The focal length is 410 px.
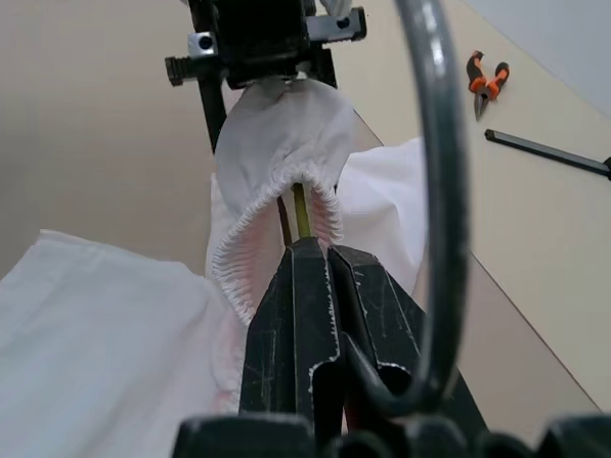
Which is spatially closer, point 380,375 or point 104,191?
point 380,375

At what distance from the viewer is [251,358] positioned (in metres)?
0.06

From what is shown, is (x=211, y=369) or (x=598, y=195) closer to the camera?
(x=211, y=369)

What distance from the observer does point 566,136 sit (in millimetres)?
522

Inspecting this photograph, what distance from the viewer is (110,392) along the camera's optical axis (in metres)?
0.21

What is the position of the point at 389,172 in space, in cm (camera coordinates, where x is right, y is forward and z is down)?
(7.8, 37.7, -5.3)

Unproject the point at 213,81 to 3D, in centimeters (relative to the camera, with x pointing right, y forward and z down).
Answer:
(-4.3, 18.6, -6.9)

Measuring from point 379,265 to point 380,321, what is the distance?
0.01 meters

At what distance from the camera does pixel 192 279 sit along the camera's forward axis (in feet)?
0.87

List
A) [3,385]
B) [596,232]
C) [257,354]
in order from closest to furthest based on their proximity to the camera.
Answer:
[257,354] < [3,385] < [596,232]

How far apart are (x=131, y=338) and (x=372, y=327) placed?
0.685 feet

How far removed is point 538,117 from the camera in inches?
21.09

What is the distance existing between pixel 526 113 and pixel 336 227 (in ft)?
1.66

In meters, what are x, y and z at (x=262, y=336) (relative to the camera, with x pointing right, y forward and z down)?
(-0.007, 0.066, 0.018)

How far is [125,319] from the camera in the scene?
0.796 ft

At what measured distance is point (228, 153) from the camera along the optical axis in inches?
6.47

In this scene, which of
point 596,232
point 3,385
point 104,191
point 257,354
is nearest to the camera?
point 257,354

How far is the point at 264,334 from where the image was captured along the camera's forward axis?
66mm

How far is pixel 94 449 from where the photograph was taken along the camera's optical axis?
19.6 centimetres

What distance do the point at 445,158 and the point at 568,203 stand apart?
445 millimetres

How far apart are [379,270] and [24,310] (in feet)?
0.79

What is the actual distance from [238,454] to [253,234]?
4.13 inches

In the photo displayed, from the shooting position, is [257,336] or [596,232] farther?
[596,232]
